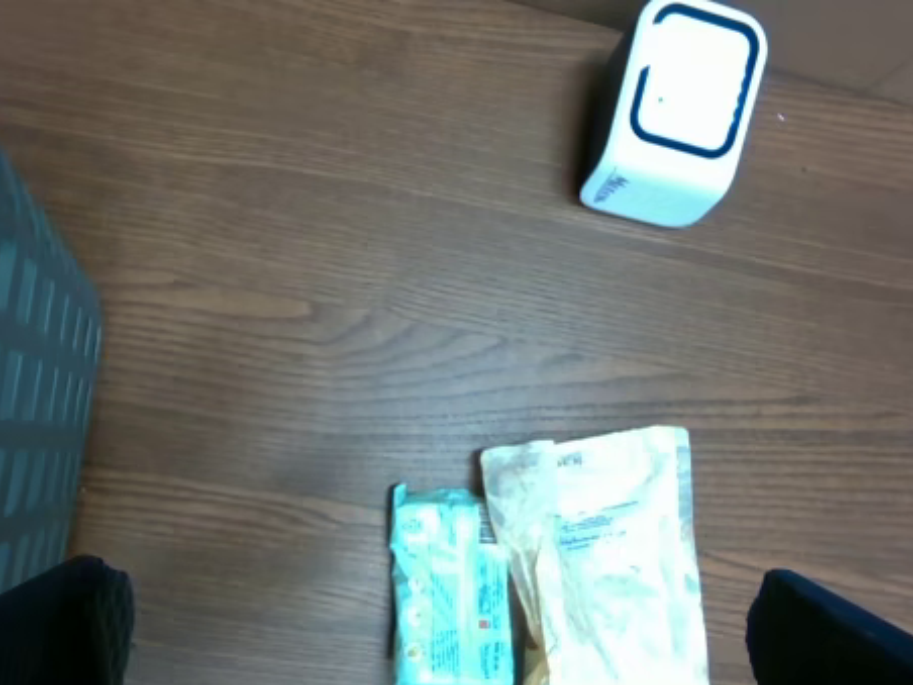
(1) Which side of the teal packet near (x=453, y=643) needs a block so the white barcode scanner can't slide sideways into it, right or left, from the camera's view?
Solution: right
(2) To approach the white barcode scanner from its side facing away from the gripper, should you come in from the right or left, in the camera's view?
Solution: right
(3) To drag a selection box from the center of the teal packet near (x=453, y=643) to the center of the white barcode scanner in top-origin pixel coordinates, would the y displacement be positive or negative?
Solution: negative
